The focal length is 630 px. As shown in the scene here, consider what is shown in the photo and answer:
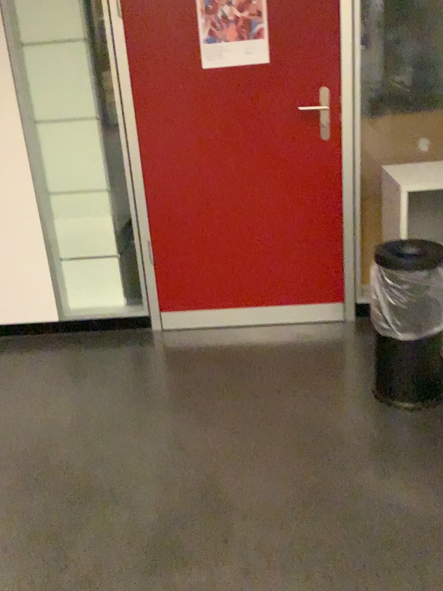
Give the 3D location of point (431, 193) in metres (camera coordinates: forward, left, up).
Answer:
(2.93, -0.99, 0.48)

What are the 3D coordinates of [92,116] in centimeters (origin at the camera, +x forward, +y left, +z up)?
(297, 62, 86)

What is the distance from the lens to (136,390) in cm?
271

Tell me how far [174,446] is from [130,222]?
124cm

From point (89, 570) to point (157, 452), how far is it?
54 cm

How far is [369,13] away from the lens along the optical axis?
2703mm

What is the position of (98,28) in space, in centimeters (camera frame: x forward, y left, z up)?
(279, 56, 121)

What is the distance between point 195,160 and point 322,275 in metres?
0.83

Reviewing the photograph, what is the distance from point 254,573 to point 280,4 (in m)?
2.17

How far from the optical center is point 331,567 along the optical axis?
175cm

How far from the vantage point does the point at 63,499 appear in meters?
2.11

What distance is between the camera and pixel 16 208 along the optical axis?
304 cm

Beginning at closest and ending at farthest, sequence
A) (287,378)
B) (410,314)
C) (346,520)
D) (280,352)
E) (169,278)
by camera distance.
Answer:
(346,520) < (410,314) < (287,378) < (280,352) < (169,278)

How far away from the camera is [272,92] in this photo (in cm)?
276

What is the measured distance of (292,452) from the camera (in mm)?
2226

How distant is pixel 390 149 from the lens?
9.65ft

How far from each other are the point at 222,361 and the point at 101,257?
858 millimetres

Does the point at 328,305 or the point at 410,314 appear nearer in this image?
the point at 410,314

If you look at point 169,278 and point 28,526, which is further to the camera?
point 169,278

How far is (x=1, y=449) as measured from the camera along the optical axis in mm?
2394

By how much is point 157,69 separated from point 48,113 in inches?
23.6

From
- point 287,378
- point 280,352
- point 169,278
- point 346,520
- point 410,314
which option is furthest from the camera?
point 169,278

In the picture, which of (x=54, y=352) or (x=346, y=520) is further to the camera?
(x=54, y=352)
